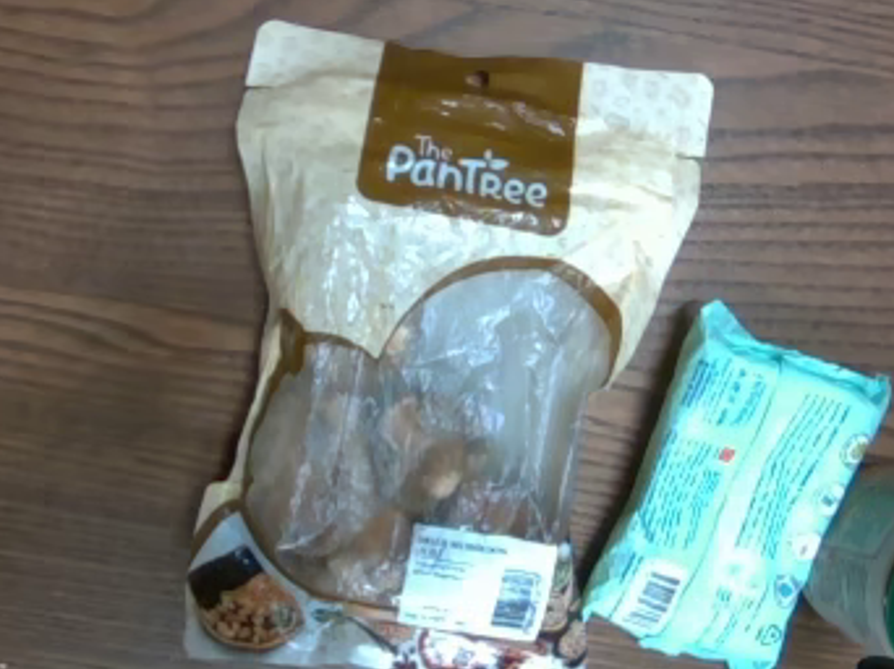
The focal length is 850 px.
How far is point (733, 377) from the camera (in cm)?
28.8
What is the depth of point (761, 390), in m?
0.288
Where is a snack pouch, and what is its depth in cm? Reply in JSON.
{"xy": [474, 184], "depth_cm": 27.5}
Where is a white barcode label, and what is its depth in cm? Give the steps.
Pixel: (479, 576)
Edges: (408, 573), (548, 595)
Size in the image = sqrt((548 - 408)**2 + (595 - 573)**2) = 142 px
Real size ~ 4.8 cm
Depth = focal length * real size / size in the image = 850 * 4.8 / 142 = 28.7 cm
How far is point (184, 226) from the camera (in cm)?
30.2
